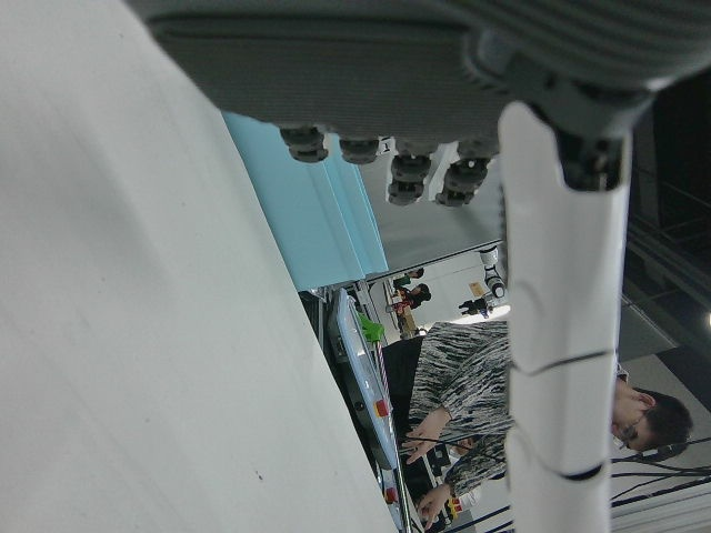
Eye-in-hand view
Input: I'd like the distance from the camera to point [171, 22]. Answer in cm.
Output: around 8.8 centimetres
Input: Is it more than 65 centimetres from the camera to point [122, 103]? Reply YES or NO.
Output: NO
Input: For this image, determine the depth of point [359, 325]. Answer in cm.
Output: around 105.0 centimetres
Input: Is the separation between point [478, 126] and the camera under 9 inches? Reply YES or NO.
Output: YES
